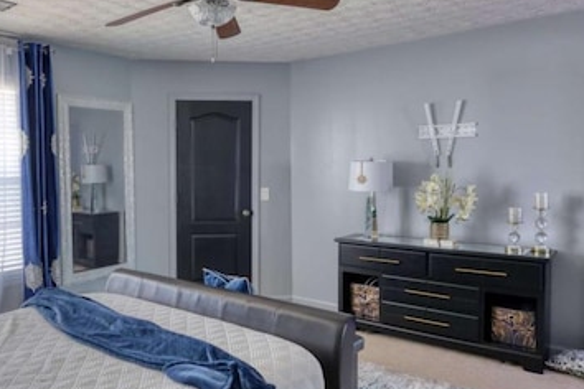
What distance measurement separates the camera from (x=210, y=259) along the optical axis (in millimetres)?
4896

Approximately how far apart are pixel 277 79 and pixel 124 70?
1510 mm

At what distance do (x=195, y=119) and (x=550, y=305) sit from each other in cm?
325

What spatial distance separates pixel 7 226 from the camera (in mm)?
3636

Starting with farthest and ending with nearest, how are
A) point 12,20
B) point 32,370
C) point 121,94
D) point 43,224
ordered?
point 121,94, point 43,224, point 12,20, point 32,370

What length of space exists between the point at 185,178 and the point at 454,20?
8.69ft

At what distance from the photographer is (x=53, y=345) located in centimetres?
205

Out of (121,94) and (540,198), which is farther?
(121,94)

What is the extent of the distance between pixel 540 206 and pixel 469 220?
58cm

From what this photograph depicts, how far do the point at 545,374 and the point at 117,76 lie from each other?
411 centimetres

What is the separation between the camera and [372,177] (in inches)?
168

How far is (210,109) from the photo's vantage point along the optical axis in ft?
15.7

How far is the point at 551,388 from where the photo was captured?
342 centimetres

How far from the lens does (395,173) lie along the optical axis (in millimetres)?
4573

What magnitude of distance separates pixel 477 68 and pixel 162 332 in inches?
129

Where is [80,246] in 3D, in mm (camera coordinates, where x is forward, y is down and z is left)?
(4233, 467, 1903)

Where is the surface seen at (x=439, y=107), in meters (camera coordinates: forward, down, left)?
(4.35, -0.72, -1.18)

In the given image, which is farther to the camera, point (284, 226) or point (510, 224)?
point (284, 226)

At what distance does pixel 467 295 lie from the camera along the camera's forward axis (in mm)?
3863

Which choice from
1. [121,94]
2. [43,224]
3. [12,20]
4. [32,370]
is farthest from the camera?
[121,94]

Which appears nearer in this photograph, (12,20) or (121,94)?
(12,20)

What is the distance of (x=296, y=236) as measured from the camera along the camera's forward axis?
5131 millimetres

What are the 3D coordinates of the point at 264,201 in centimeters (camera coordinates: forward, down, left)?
(501, 7, 30)
